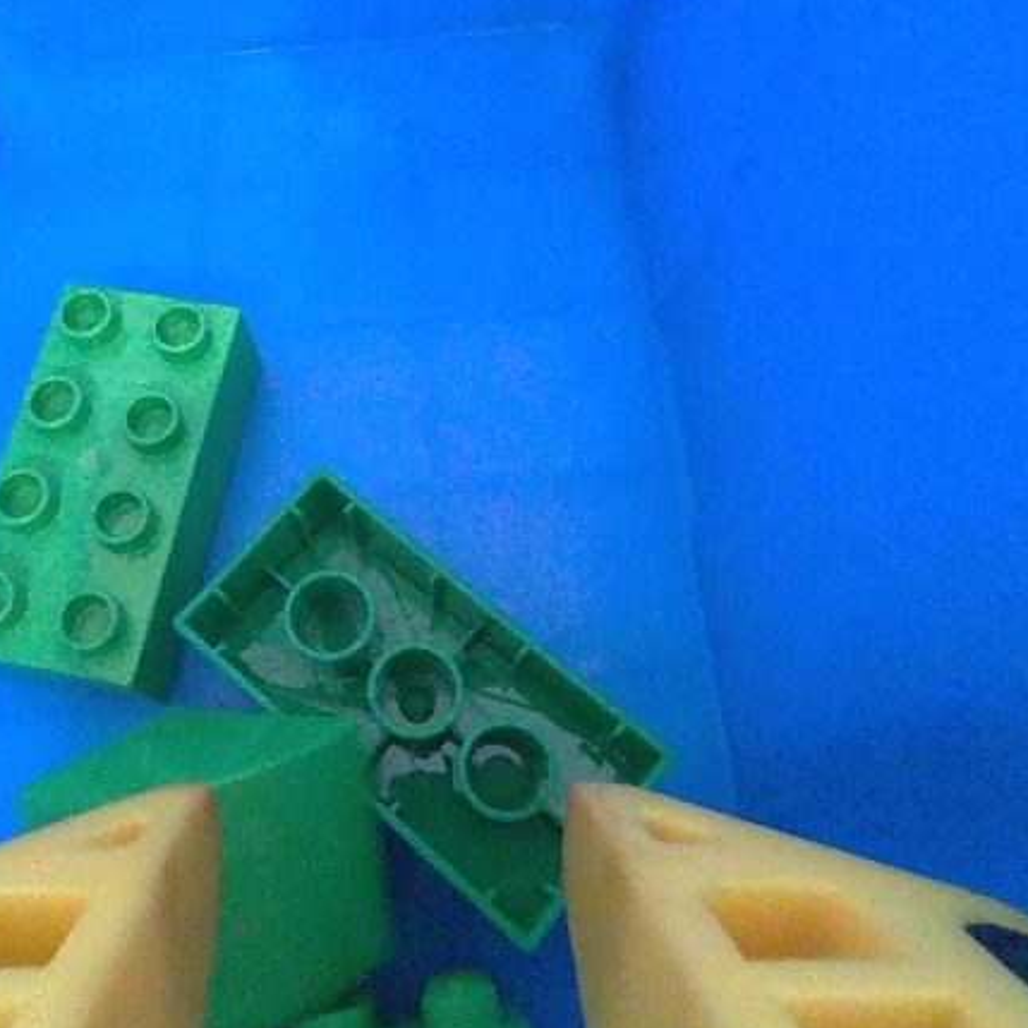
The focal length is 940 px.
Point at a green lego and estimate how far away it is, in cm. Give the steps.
Location: (89, 549)
Edges: (53, 669), (154, 294)
Size in the image = sqrt((154 - 53)^2 + (669 - 294)^2) = 388 px
Actual size ≈ 6.2 cm
Distance from the camera = focal length * actual size / size in the image = 940 * 6.2 / 388 = 15.0 cm
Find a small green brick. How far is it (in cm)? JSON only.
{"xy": [303, 890], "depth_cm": 10.6}
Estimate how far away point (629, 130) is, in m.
0.17
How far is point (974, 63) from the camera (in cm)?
7.5
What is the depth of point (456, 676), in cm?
12.7
